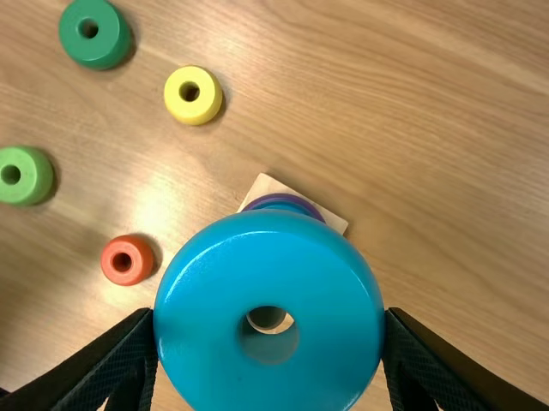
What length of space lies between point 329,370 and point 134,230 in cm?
25.4

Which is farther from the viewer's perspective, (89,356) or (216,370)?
(216,370)

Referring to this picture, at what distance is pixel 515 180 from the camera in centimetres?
28.3

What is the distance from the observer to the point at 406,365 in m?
0.077

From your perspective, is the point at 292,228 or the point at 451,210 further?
the point at 451,210

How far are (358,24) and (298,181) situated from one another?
0.474 feet

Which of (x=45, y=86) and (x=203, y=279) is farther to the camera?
(x=45, y=86)

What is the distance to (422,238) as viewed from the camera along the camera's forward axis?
11.34 inches

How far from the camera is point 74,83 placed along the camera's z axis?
297mm

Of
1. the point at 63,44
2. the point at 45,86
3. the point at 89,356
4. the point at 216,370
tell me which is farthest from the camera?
the point at 45,86

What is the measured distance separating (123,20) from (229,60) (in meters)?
0.094

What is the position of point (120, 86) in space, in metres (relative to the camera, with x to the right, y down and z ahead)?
(-0.133, -0.108, 0.295)

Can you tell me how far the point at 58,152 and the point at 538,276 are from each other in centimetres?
43.8

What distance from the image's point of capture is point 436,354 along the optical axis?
2.53 inches

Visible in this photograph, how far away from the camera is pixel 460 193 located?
0.285 metres

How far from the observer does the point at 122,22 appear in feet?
0.911

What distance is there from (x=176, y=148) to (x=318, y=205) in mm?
135

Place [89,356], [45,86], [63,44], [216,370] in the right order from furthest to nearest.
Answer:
[45,86] > [63,44] > [216,370] > [89,356]

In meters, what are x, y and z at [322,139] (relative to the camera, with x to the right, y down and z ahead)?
(0.046, -0.058, 0.289)

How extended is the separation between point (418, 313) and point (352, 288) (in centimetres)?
24.5

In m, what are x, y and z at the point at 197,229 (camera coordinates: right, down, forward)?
(-0.063, 0.020, 0.296)

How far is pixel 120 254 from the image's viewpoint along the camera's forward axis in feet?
0.932

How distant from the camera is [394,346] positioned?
84 millimetres
